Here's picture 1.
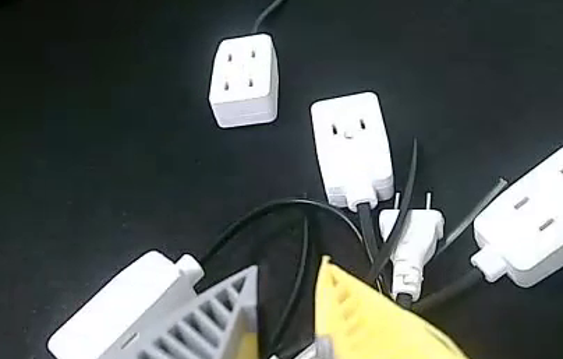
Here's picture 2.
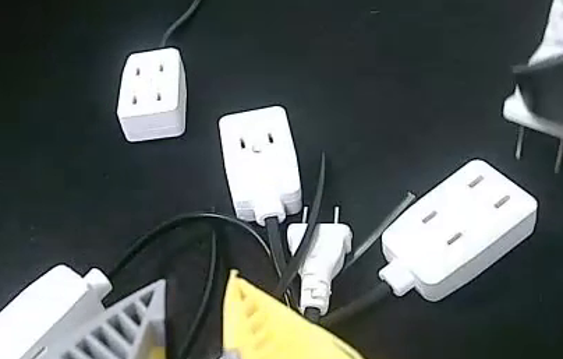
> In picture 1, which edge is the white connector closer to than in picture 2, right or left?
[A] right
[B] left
[A] right
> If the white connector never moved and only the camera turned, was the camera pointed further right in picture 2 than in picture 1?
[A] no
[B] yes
[B] yes
